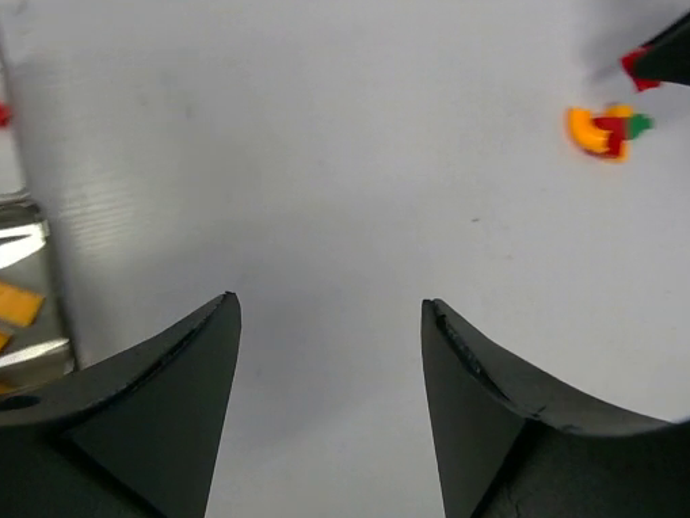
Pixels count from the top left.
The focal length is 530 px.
How far is point (347,487) from me, looking through this camera (cm)?
Looks like 35.1 cm.
Q: distance between point (92,517) and point (347,487) (cm)?
approx 30.5 cm
If you measured from the camera, would point (172,235) or point (92,517) be closer?
Point (92,517) is the nearer one.
i need the depth for point (391,204)
Measure in cm.
Point (391,204) sits about 36.3 cm away.
In terms of distance to the camera, which is greater: point (220,277) or point (164,446)?
Point (220,277), it's more distant.
Give the depth of point (231,256) relative to the camera. Measure in cm.
It's roughly 32.0 cm from the lens.
How long would a straight line from point (172,235) to point (220,277) be (cm)?
It comes to 3.7 cm.
